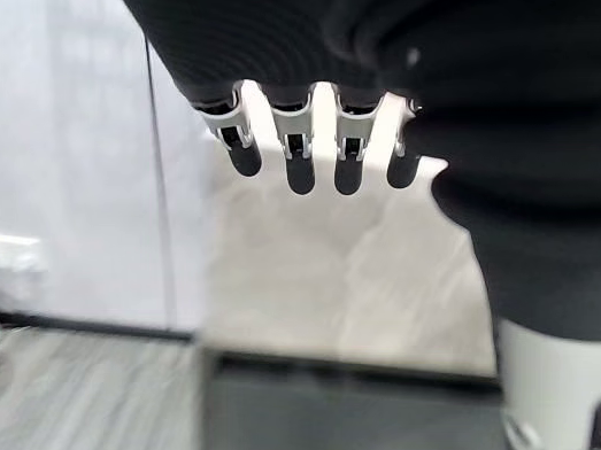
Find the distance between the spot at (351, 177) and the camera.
16 cm
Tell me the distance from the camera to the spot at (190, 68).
8 cm
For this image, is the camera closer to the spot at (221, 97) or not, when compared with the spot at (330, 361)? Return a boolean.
true
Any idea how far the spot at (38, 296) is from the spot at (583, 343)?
107 cm
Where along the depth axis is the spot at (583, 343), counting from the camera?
7 cm
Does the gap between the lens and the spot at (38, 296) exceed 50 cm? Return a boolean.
true
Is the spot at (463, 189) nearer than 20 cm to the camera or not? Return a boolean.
true
